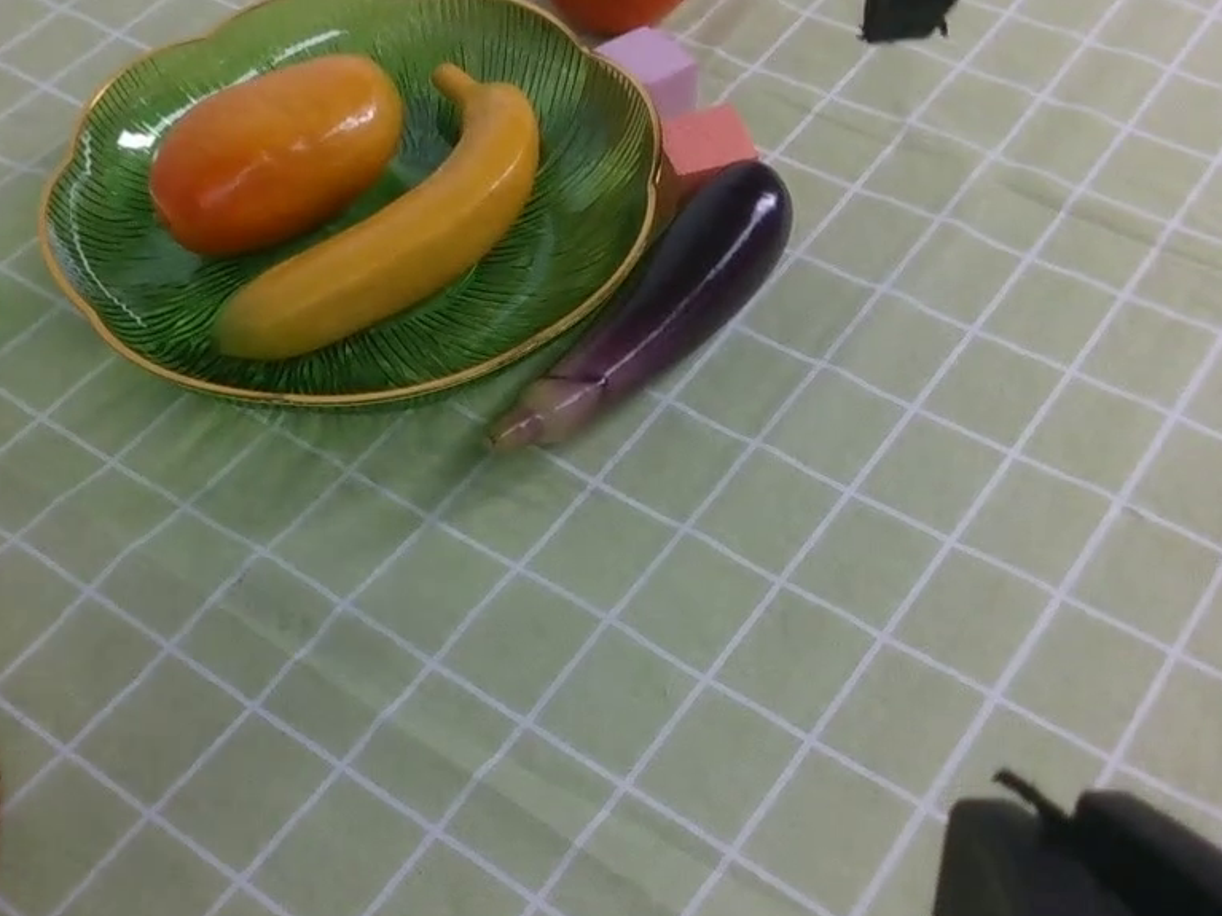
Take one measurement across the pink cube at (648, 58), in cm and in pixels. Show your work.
Actual size ≈ 4.3 cm
Edges: (624, 33), (694, 105)
Apparent size = sqrt((694 - 624)^2 + (105 - 33)^2) = 100 px
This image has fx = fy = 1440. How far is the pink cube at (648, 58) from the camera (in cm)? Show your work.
Depth = focal length * actual size / apparent size = 1440 * 4.3 / 100 = 61.9 cm
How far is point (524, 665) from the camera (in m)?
0.49
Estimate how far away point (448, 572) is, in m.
0.52
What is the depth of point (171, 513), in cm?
54.1
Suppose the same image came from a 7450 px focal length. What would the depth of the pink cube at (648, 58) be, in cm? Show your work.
Depth = focal length * actual size / apparent size = 7450 * 4.3 / 100 = 320.4 cm
